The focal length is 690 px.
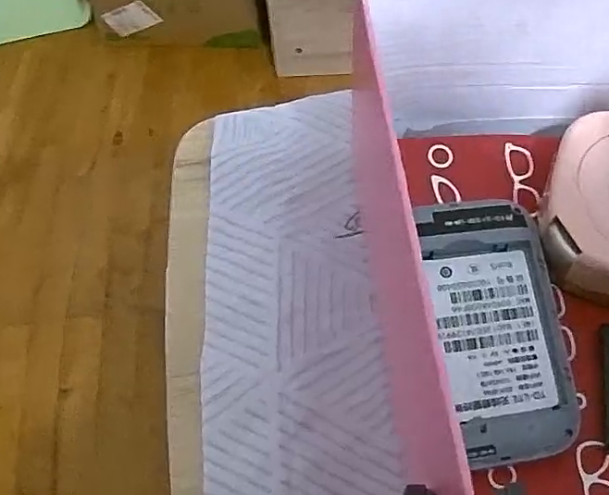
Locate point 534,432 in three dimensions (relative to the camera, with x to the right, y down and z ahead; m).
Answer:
(0.076, 0.062, 0.216)

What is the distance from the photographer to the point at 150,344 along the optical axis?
1.039 m

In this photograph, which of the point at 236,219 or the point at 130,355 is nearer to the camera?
the point at 236,219

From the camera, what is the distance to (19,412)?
39.70 inches

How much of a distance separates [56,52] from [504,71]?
4.538 feet

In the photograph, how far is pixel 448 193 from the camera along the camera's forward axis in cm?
26.7

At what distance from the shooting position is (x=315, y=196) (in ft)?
0.932

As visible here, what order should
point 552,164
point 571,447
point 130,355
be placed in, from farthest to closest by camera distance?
point 130,355 → point 552,164 → point 571,447

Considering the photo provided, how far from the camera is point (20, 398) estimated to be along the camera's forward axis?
1021mm

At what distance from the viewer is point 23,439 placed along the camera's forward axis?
98.4 centimetres

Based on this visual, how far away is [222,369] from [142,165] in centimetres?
103.6

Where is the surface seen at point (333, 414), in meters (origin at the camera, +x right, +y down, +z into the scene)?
(0.009, 0.057, 0.233)

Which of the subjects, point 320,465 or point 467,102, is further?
point 467,102

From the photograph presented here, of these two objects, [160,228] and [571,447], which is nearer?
[571,447]

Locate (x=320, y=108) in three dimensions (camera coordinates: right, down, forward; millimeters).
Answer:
(6, -63, 310)

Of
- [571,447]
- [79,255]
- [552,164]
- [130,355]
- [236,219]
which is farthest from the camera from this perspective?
[79,255]

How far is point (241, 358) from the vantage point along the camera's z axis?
0.249m

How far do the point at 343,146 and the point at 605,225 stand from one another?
11.6 centimetres

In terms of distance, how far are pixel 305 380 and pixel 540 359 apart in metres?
0.083

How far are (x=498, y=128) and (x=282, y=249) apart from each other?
10.3 cm

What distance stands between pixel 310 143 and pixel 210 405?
121 millimetres

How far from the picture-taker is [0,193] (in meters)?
1.238

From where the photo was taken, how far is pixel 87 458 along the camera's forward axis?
95.5 cm
